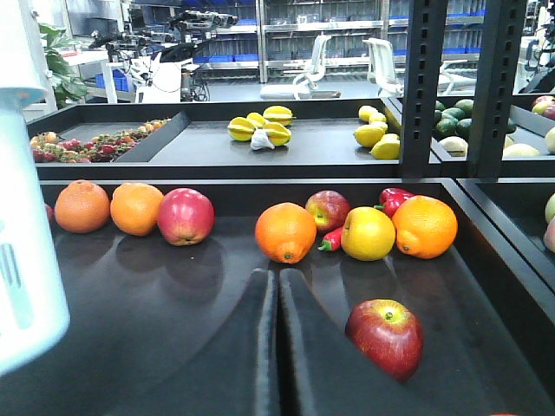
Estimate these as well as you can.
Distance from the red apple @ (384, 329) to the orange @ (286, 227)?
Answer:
Approximately 25.5cm
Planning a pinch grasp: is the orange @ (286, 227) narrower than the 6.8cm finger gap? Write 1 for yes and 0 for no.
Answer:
0
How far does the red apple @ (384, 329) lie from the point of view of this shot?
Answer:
Approximately 42.0cm
